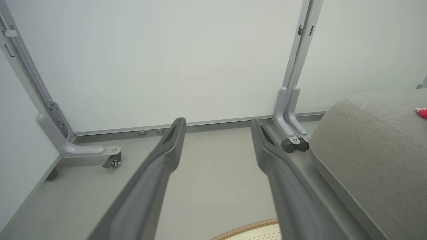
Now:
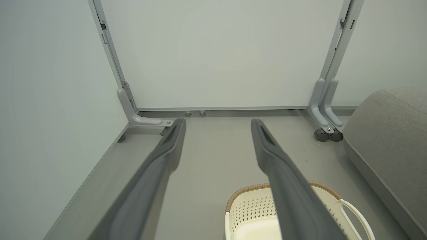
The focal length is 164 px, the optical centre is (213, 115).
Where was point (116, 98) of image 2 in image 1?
[37, 127]
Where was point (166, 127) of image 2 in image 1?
[110, 156]
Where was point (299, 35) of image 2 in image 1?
[259, 42]
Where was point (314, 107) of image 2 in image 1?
[279, 116]
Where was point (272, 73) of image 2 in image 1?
[234, 84]
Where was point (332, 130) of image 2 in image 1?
[298, 141]
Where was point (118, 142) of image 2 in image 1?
[48, 180]
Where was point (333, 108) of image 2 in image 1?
[296, 115]
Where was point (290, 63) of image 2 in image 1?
[252, 72]
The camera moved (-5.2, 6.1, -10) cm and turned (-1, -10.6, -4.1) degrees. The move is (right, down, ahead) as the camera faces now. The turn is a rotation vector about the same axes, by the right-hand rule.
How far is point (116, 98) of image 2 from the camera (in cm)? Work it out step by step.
Same point in image 1: (37, 127)
Lens distortion: too large to triangulate
Depth by eye: about 68.4 cm
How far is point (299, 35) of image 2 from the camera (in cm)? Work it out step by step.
Same point in image 1: (259, 42)
Lens distortion: small
Corrected for the turn = (259, 42) rotated by (1, 10.6, 4.1) degrees = (300, 38)
Shift in y = 38 - 35 = 3 px, too small to triangulate
Depth by eye: about 68.1 cm
